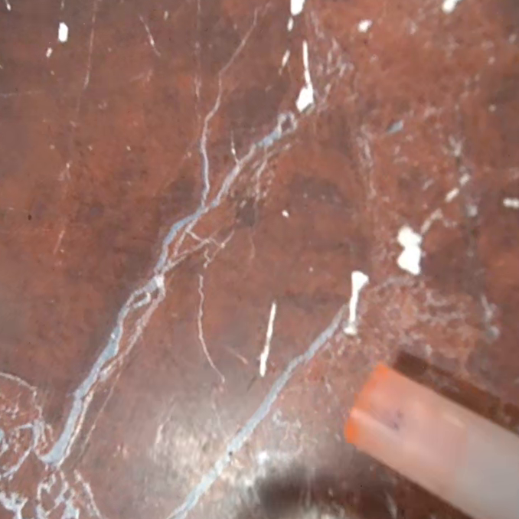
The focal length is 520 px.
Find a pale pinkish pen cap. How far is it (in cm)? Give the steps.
Position in the image: (507, 483)
Endpoints: (436, 495), (484, 418)
Apparent span = sqrt((484 - 436)**2 + (495 - 418)**2) = 91 px
Real span ~ 1.5 cm
Distance = focal length * real span / apparent span = 520 * 1.5 / 91 = 8.6 cm
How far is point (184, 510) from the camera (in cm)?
12.2
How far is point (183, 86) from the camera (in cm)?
13.1
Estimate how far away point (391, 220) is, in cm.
10.7
